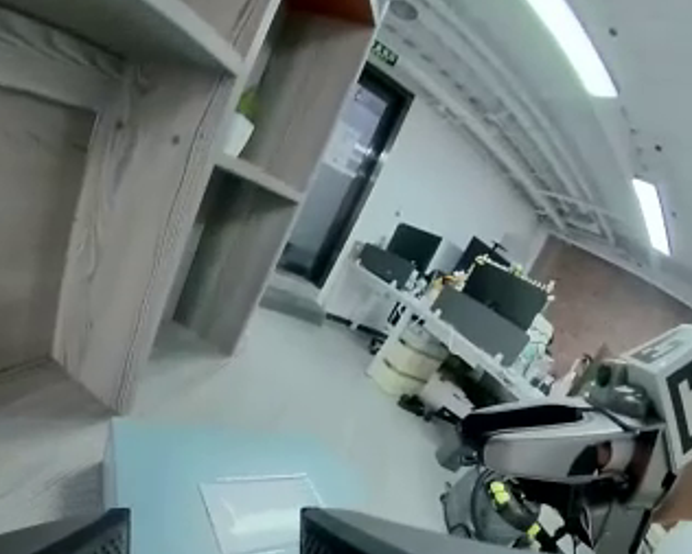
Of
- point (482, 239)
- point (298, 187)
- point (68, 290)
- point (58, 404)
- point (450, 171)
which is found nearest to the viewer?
point (58, 404)

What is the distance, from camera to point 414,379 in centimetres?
295.2

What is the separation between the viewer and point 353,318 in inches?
168.32

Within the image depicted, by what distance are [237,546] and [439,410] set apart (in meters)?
3.006

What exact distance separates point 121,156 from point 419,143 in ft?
13.590

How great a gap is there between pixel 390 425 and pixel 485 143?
347.6 centimetres

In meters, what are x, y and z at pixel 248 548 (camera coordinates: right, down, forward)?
(-0.050, 0.177, 0.166)

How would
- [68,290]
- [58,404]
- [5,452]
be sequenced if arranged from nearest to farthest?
[5,452]
[58,404]
[68,290]

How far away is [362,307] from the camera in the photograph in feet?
14.007

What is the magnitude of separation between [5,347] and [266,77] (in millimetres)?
504

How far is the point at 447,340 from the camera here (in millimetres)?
2528

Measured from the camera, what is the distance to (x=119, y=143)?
0.791 feet

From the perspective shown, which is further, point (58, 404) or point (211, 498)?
point (58, 404)

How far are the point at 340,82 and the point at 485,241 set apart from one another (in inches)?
188.50

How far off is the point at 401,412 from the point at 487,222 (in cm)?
312.4

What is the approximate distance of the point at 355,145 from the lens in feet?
12.219

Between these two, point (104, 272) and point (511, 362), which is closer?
point (104, 272)

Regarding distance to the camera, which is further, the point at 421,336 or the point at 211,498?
the point at 421,336

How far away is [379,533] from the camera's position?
0.226 ft

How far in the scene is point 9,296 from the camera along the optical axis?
0.662 feet

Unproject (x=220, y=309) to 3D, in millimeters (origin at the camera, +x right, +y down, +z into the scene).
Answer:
(-197, 48, 505)

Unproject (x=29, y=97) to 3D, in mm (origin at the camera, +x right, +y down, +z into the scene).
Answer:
(-215, -157, 169)

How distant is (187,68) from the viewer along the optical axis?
22.8 cm
